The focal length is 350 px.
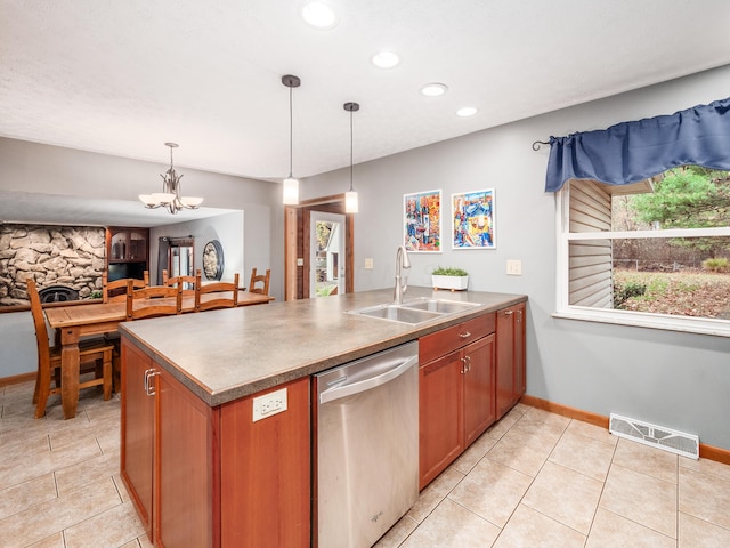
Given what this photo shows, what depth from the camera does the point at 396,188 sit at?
3.61 metres

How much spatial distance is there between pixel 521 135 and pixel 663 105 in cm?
86

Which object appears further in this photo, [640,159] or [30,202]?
[30,202]

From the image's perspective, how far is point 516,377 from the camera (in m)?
2.66

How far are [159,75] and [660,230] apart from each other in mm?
3281

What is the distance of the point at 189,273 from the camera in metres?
6.24

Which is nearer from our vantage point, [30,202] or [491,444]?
[491,444]

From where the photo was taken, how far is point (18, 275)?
4.68 meters

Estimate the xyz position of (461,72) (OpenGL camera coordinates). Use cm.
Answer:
(57, 120, -205)

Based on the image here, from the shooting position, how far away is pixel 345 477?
1268mm

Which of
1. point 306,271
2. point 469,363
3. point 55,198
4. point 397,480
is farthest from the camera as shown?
point 306,271

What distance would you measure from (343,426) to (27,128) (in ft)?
11.5

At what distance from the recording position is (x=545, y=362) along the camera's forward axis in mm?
2701

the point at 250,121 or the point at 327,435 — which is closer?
the point at 327,435

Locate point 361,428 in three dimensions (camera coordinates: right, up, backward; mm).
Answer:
(-15, -592, -1323)

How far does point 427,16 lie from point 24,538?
2.93 metres

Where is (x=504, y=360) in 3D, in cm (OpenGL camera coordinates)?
(100, -62, -247)

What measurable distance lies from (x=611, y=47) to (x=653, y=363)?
6.28 ft

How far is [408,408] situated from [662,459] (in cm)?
175

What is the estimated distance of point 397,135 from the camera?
121 inches

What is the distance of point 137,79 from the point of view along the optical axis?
6.85ft

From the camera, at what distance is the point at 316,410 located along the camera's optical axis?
117cm

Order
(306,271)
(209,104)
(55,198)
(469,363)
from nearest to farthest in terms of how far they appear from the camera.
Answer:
(469,363)
(209,104)
(55,198)
(306,271)
